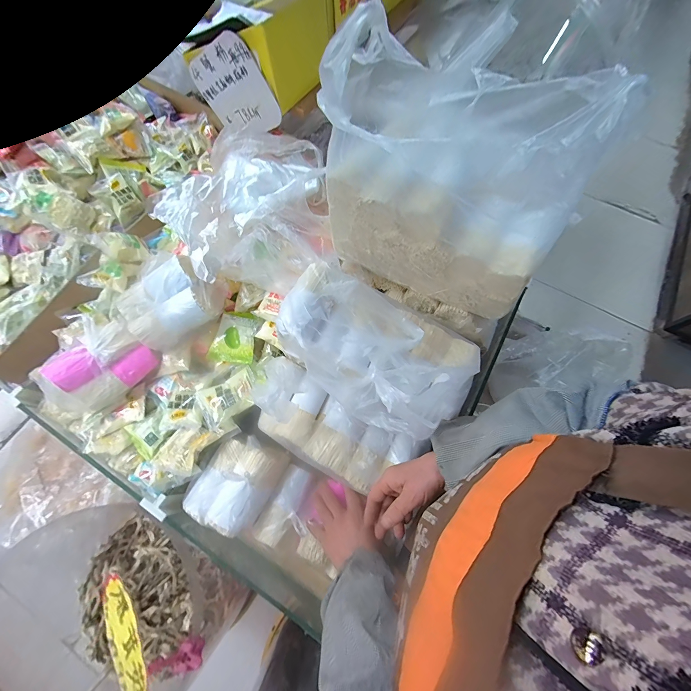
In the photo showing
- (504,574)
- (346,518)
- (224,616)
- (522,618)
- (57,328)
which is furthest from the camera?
(224,616)

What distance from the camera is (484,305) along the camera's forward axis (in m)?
0.440

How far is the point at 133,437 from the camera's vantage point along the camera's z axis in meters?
0.520

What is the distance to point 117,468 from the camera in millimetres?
526

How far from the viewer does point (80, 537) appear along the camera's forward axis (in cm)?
80.9

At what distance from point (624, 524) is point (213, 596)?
3.076 ft

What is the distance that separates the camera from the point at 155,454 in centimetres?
50.6

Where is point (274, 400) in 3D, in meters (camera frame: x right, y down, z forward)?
(-0.091, 0.071, 0.374)

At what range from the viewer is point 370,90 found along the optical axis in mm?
408

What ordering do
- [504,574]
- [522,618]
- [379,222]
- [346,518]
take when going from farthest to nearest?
1. [346,518]
2. [379,222]
3. [504,574]
4. [522,618]

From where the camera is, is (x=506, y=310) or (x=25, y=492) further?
(x=25, y=492)

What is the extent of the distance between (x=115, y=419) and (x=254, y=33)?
739mm

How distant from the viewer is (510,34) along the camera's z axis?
0.376 m

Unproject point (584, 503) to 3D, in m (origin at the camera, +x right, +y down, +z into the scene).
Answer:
(0.172, 0.113, 0.209)

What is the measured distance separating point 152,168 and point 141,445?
26.09 inches

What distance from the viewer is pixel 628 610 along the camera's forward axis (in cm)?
14.7

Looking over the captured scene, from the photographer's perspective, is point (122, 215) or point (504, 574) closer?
point (504, 574)

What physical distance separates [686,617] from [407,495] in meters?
0.261

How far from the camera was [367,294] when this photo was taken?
1.424 ft

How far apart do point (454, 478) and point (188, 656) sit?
20.72 inches

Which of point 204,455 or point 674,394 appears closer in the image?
point 674,394

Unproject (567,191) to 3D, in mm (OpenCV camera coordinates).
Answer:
(220, -152, 288)

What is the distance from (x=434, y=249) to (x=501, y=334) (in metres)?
0.391
